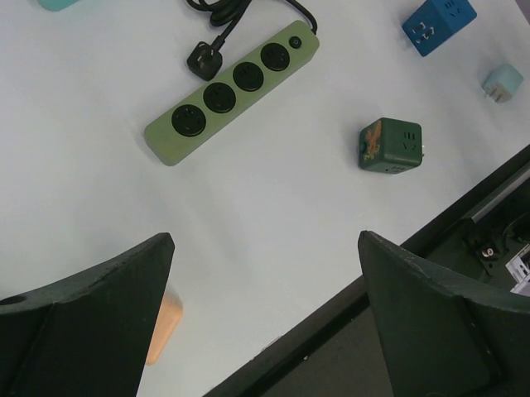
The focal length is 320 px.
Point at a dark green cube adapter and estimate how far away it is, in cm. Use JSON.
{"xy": [391, 149], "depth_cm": 38.4}
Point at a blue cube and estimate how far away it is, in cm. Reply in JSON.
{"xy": [503, 83], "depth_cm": 48.9}
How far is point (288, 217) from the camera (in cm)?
40.0
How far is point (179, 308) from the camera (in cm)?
30.8
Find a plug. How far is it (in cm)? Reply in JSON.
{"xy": [204, 61], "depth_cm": 37.8}
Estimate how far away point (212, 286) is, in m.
0.366
